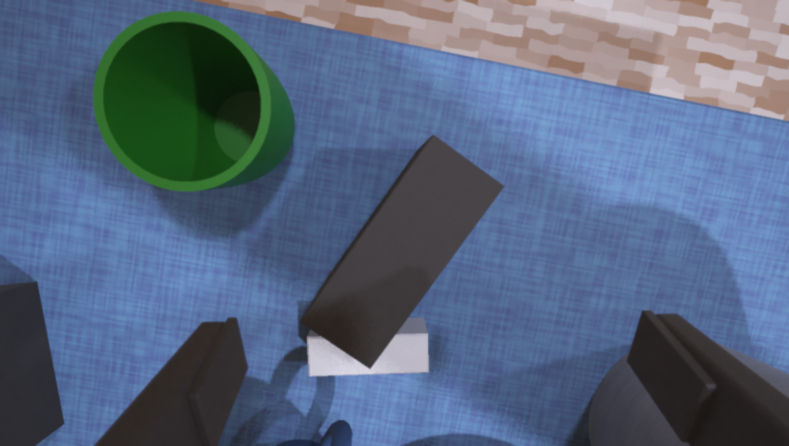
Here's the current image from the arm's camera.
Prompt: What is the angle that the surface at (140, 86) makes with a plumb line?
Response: 1°

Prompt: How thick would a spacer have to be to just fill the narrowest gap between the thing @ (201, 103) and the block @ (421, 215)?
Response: 5 centimeters

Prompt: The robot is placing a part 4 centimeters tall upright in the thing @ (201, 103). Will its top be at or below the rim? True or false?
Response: True

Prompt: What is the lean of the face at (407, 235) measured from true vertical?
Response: 90°

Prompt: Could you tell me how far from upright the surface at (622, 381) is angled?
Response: 3°

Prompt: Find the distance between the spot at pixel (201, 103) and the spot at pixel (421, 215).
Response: 13 centimeters

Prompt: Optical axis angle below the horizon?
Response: 84°

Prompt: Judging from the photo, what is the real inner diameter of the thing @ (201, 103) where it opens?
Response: 6 centimeters

